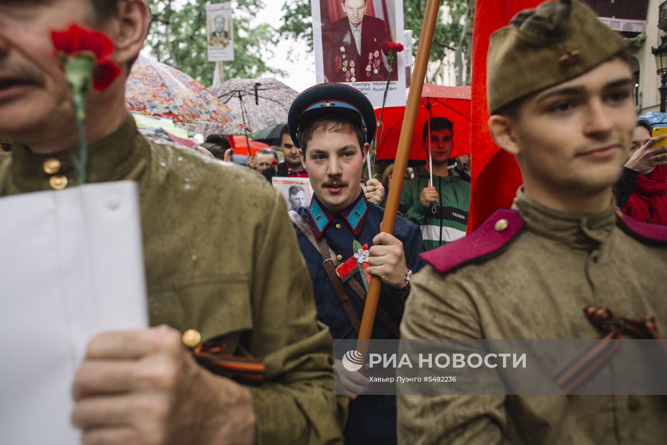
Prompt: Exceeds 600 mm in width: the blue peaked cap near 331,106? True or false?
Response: false

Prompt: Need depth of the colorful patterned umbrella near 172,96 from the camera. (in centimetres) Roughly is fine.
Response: 358 cm

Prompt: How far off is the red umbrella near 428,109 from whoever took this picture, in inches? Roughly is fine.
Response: 146 in

